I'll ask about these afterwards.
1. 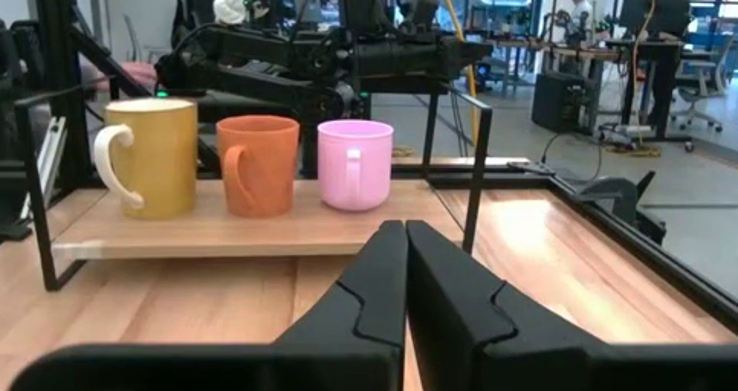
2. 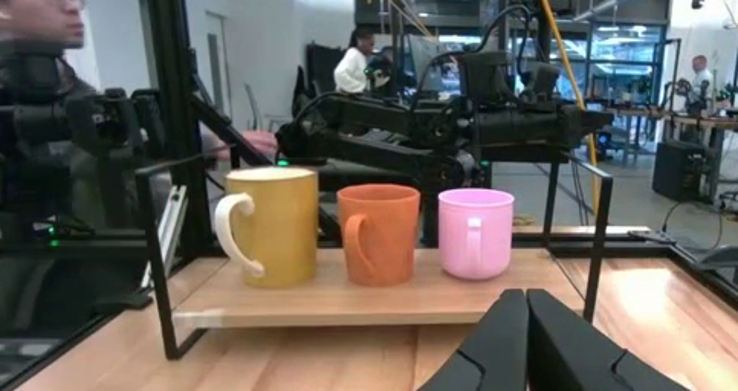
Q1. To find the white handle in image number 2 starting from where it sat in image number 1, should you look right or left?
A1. right

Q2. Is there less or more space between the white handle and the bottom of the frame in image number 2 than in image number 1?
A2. less

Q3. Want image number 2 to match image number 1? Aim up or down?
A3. down

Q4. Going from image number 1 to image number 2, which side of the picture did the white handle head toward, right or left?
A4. right

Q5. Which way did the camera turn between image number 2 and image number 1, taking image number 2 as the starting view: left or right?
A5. right

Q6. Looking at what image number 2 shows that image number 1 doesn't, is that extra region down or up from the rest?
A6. up

